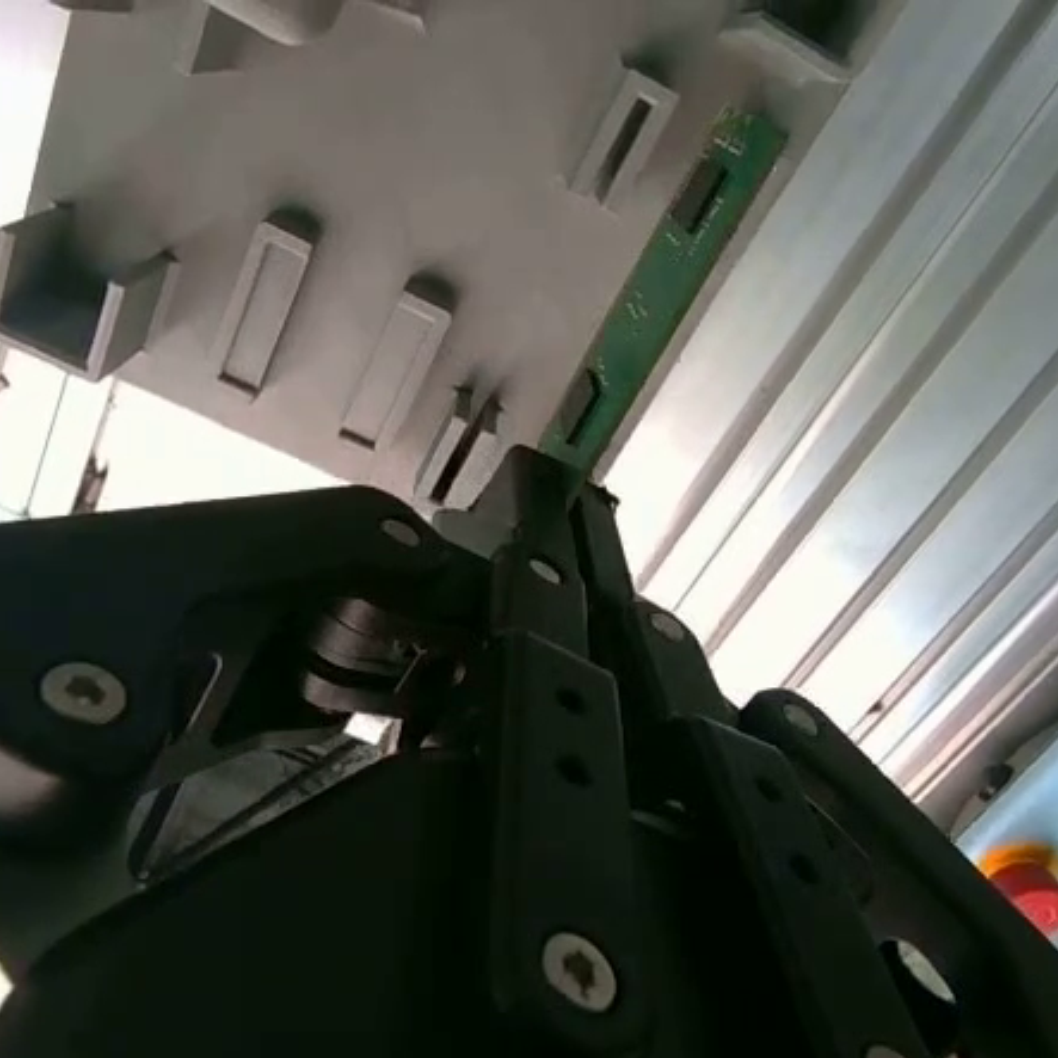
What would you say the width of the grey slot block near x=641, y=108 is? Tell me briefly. Around 0.6 inches across.
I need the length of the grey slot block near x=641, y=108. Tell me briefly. Roughly 1.4 inches at its longest.
